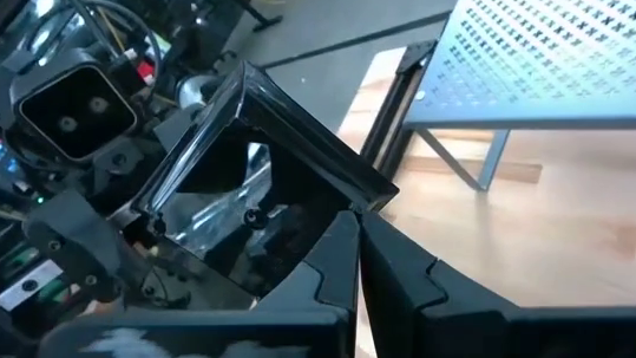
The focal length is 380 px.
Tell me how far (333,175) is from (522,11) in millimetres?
292

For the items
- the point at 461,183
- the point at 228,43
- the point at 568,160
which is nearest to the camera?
the point at 568,160

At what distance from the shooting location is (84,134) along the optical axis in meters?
0.217

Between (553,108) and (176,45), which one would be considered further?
(176,45)

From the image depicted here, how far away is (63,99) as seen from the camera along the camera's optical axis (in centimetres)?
20.7

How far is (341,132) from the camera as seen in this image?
715 mm

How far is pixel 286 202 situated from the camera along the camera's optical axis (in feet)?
0.448

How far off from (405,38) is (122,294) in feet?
7.618

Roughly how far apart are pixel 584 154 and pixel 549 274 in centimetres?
12.9

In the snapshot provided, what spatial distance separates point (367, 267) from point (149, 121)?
18.5cm

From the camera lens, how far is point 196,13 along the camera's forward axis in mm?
3950

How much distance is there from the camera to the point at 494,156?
0.450m

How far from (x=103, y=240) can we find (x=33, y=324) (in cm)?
6.5

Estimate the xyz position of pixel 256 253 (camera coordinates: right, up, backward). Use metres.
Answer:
(-0.022, -0.027, -0.140)

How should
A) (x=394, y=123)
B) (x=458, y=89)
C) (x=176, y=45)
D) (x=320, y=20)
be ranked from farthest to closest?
1. (x=176, y=45)
2. (x=320, y=20)
3. (x=394, y=123)
4. (x=458, y=89)

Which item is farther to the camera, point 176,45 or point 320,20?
point 176,45

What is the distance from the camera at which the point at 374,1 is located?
2.775m

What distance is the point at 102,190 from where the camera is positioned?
0.217 meters

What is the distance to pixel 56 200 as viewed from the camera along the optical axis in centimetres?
18.8

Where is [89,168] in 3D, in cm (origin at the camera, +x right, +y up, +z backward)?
(-13.0, 0.6, -22.1)

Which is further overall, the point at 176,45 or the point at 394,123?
the point at 176,45

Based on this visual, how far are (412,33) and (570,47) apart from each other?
2.127m

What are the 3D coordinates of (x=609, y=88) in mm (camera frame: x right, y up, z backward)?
(186, 58, -234)
